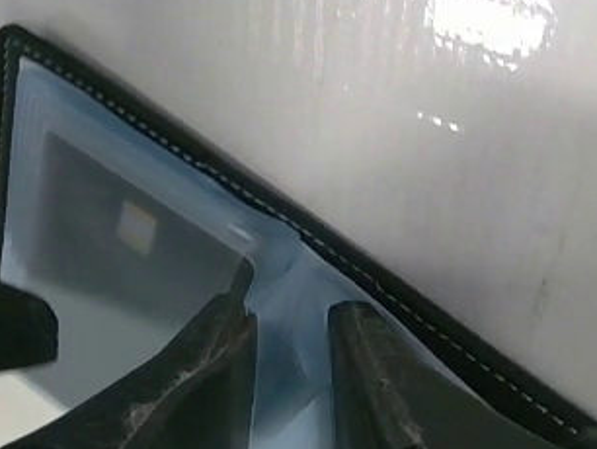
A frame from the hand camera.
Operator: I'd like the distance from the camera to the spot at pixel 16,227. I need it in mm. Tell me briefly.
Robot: The estimated depth of the spot at pixel 16,227 from the camera is 201 millimetres.
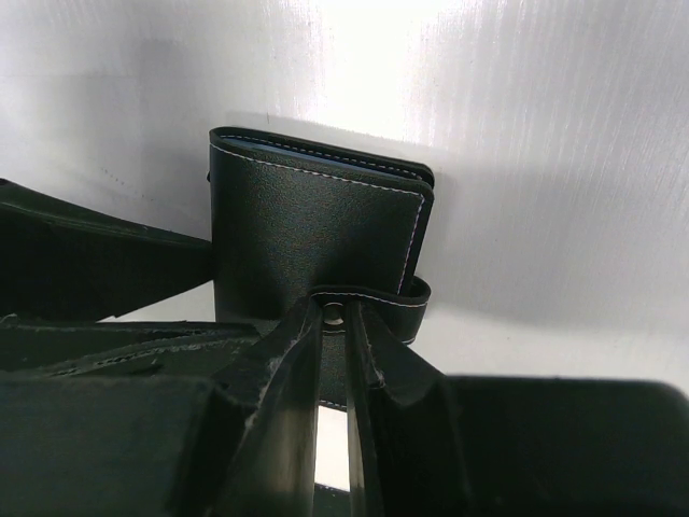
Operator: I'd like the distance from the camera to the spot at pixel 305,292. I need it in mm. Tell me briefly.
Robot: The estimated depth of the spot at pixel 305,292 from the camera is 153 millimetres.
